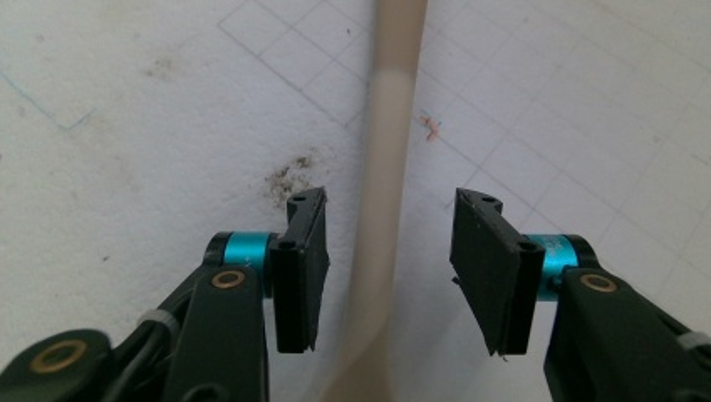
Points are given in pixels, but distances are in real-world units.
The spot at (243, 156) from the spot at (435, 310), distance?
Approximately 8.7 cm.
Is the spot at (243, 156) less than 6 cm from the camera?
No.
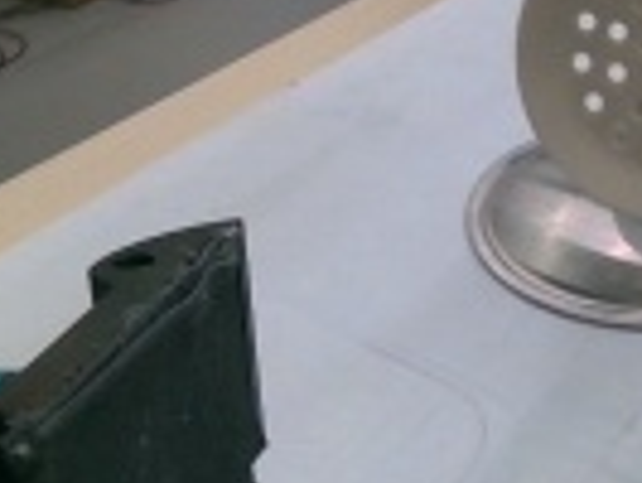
The spot at (89, 195) from the spot at (171, 142), distance?
Approximately 5.6 cm.
Is the spot at (243, 176) less than 70 cm from the camera?
Yes.
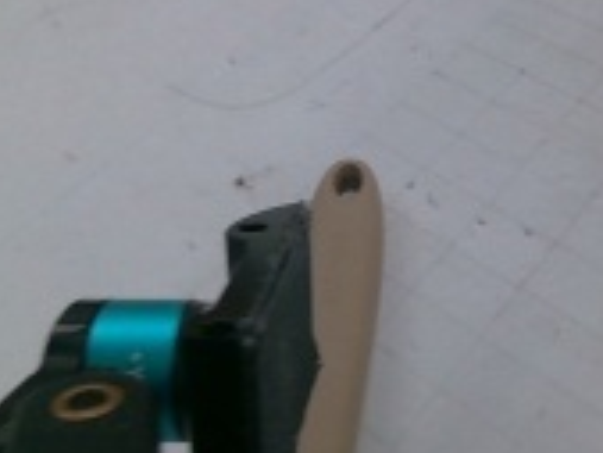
The spot at (397, 262) from the spot at (440, 201), distance?
Approximately 2.7 cm.
Is the spot at (397, 262) less than 41 cm from the camera?
Yes.
